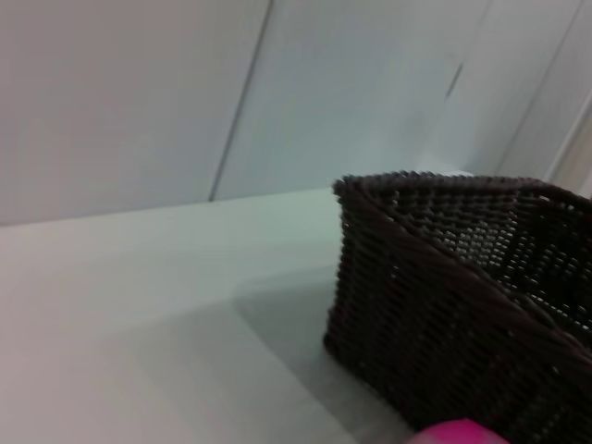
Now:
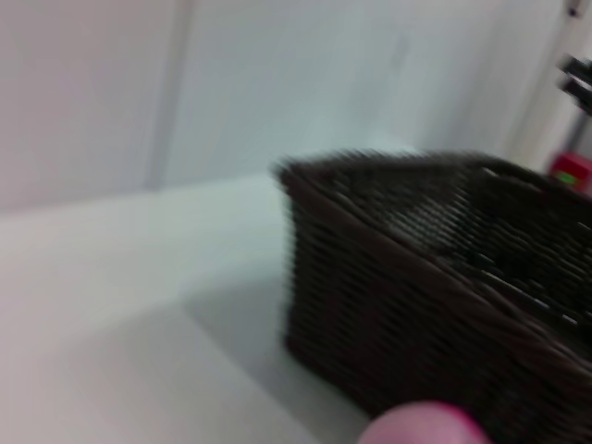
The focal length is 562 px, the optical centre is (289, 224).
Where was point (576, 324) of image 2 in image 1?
out of view
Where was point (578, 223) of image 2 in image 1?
out of view
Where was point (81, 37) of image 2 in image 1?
[136, 43]
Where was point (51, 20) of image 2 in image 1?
[110, 26]
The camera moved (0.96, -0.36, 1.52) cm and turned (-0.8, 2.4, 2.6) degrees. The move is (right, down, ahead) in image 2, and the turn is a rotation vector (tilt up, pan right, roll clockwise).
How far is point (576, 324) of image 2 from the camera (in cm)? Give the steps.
Match in image 1: out of view, so can't triangulate
Estimated depth: about 56.5 cm
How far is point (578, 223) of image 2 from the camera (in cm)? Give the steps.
Match in image 1: out of view, so can't triangulate
Estimated depth: about 56.3 cm
